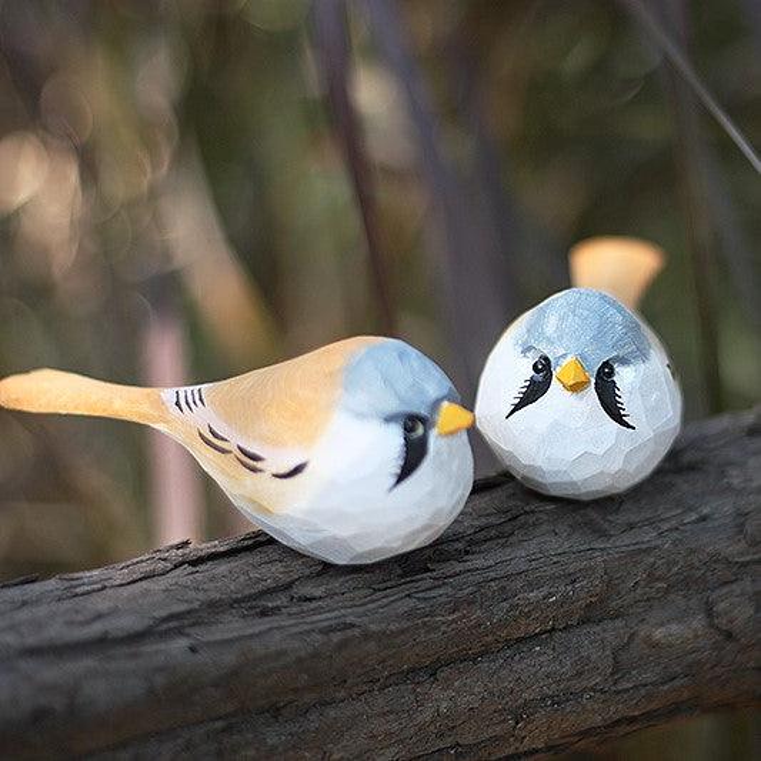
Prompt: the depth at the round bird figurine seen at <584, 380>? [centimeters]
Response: 35.3

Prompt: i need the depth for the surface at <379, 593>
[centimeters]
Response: 33.6

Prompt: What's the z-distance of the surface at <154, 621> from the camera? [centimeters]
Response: 31.4

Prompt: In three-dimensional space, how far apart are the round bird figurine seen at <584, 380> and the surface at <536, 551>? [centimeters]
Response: 3.6

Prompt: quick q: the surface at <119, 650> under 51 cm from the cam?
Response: yes

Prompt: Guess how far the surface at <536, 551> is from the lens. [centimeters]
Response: 35.2

